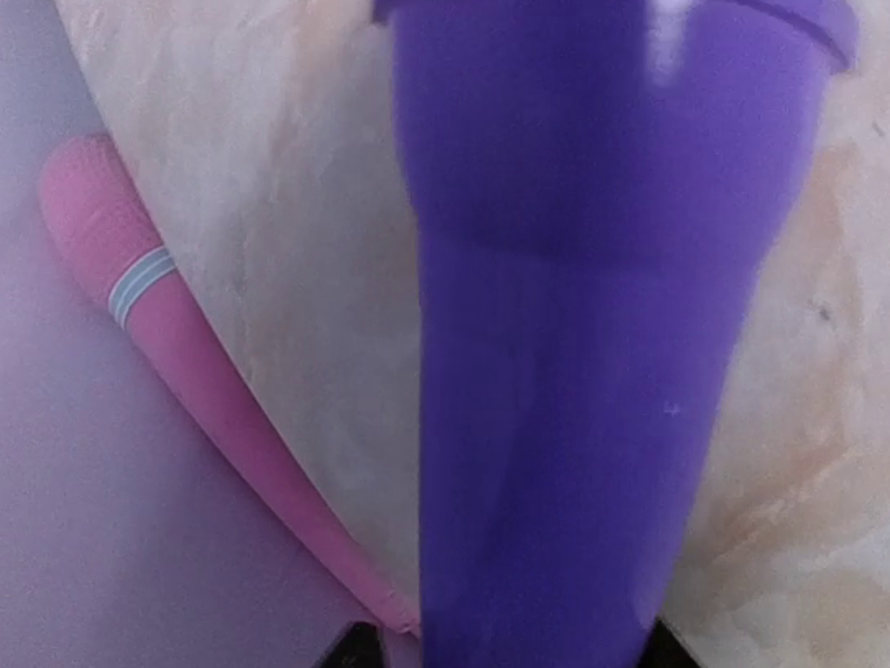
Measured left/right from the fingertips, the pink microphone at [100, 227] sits 12.7 cm to the left.
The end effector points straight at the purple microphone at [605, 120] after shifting 0.8 cm to the right and 8.5 cm up.
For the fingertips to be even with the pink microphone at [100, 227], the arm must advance 9.2 cm.
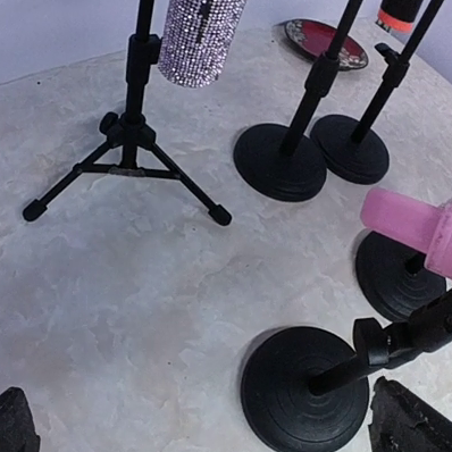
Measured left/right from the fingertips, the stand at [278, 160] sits 8.9 cm to the right.
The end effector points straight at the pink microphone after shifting 9.4 cm to the right and 2.3 cm up.
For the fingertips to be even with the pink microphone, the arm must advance 5.2 cm.
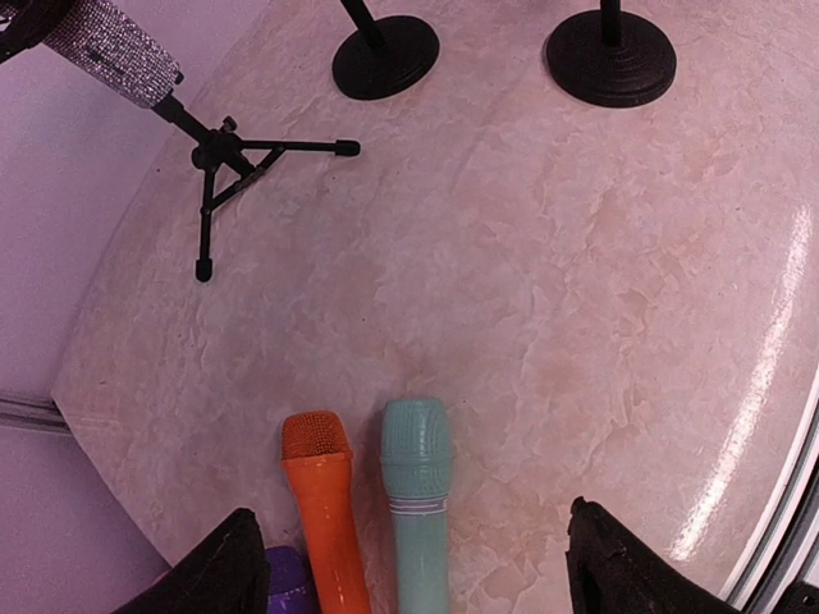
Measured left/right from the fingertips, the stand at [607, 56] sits 15.9 cm to the right.
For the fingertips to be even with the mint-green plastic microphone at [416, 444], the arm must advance 13.4 cm.
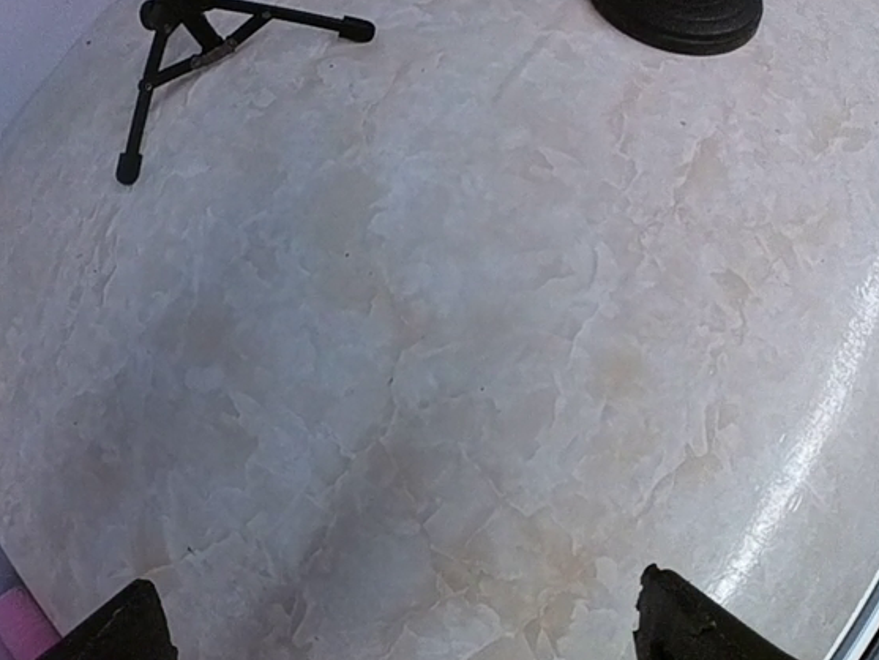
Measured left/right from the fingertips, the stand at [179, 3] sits 13.2 cm to the left.
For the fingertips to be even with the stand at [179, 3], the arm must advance 27.8 cm.
